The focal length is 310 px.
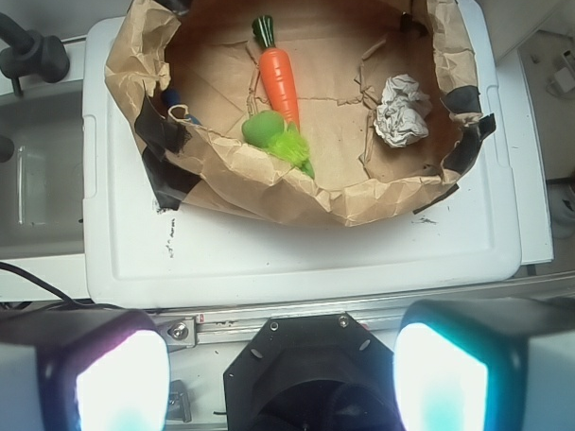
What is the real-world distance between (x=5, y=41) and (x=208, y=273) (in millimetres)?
301

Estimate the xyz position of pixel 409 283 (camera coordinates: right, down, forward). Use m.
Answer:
(0.111, 0.061, 0.284)

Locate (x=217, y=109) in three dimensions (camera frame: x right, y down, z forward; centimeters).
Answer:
(-6.8, -10.3, 29.7)

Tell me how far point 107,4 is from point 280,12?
17.5 centimetres

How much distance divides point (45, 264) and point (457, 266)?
39.8 cm

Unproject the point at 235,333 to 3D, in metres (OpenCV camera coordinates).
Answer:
(-0.047, 0.106, 0.277)

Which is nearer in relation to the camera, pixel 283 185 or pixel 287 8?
pixel 283 185

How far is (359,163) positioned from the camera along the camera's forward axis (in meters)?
0.30

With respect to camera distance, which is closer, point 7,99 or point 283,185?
point 283,185

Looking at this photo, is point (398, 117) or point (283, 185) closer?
point (283, 185)

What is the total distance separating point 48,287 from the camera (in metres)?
0.28

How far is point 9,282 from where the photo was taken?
282mm

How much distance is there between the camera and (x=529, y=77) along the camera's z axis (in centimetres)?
31.0

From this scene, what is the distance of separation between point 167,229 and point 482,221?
0.967ft

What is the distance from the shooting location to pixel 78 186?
0.31 meters

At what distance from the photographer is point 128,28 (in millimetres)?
197

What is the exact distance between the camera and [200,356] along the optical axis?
0.27m

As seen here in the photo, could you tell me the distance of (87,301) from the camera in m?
0.28

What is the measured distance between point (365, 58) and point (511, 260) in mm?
235

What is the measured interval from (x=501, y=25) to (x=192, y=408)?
0.46 metres

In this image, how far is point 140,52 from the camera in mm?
201
